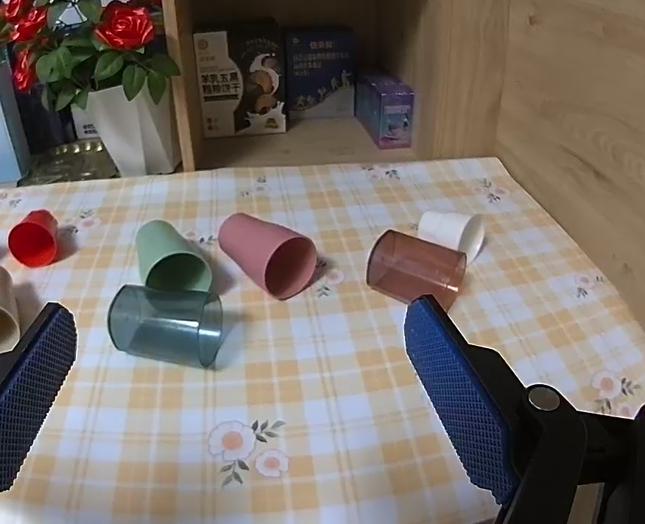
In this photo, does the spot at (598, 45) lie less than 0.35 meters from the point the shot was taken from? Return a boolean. False
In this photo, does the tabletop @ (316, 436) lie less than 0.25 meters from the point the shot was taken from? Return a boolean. False
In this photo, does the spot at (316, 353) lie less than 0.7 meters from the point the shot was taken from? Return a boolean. True
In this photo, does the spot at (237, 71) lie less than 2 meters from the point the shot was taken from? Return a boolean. True
